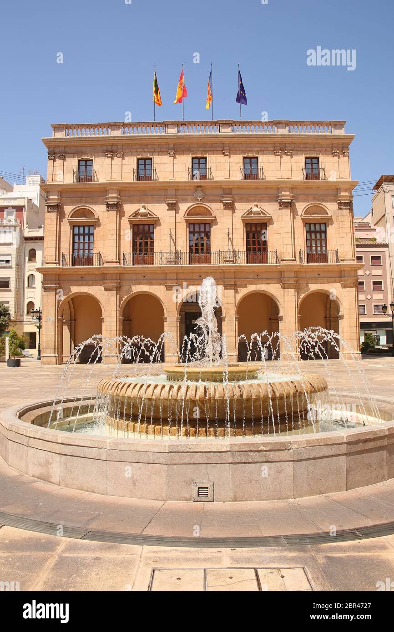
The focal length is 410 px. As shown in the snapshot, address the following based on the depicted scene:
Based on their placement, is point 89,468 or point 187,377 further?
point 187,377

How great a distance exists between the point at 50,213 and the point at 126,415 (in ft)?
74.5

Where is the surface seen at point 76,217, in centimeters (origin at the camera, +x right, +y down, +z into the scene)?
(-764, -629, 2597)

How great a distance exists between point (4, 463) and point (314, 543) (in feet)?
14.2

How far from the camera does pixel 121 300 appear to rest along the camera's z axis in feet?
83.0

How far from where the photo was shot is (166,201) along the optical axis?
2578 centimetres

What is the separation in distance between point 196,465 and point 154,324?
2479cm

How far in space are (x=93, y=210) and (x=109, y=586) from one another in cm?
2535

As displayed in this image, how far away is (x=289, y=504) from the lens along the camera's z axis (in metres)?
4.18

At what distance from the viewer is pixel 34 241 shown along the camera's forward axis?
46.4 m

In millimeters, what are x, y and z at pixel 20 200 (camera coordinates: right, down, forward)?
(-20483, -13400, 47500)

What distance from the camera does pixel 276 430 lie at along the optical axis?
19.4 feet

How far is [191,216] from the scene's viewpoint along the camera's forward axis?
25766mm

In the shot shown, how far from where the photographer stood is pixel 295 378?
6957 mm

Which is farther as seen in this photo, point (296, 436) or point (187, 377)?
point (187, 377)

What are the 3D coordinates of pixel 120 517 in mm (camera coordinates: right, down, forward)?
(-735, 1934, 3918)

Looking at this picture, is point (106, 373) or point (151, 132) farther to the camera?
point (151, 132)

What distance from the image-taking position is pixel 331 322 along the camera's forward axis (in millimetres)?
28578

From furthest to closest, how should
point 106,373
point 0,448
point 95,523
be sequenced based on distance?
point 106,373, point 0,448, point 95,523

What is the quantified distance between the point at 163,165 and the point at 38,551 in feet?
83.9

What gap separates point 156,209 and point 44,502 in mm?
23247

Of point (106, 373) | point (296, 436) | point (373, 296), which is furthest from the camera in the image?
point (373, 296)

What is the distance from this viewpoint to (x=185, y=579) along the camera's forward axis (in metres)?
2.86
